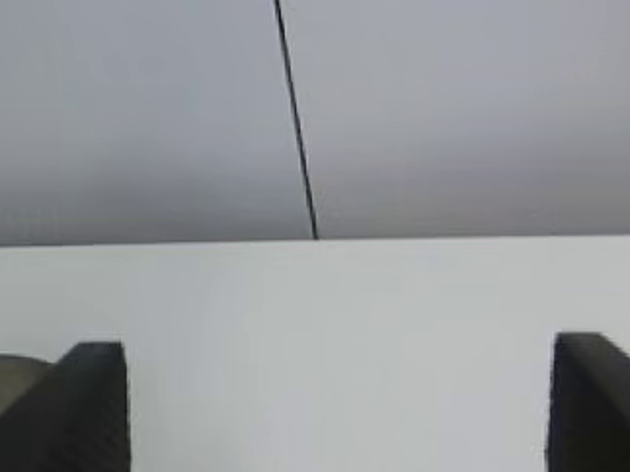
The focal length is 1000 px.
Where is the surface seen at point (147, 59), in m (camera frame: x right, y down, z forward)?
(-0.137, -0.144, 0.809)

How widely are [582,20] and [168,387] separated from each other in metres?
0.41

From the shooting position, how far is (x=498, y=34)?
0.76 meters

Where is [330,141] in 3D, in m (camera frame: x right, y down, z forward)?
(0.013, -0.080, 0.843)

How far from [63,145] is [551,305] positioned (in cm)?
43.4

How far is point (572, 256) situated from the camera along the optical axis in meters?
0.82

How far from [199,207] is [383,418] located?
0.29m

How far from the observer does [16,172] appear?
900mm

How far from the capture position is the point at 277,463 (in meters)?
0.67

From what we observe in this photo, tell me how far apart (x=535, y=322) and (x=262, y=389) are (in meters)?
0.21

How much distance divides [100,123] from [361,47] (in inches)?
9.42

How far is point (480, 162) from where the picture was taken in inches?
33.29

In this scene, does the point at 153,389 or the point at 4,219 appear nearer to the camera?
the point at 153,389

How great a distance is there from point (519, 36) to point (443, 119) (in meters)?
0.10

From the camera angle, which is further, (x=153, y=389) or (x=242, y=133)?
(x=242, y=133)

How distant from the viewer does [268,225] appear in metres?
0.91

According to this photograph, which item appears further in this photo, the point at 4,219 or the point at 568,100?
the point at 4,219

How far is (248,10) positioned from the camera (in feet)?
2.52

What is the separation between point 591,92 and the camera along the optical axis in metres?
0.79

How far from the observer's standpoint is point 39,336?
0.80 m

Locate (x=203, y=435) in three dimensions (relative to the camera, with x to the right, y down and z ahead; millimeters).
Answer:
(-76, 136, 697)
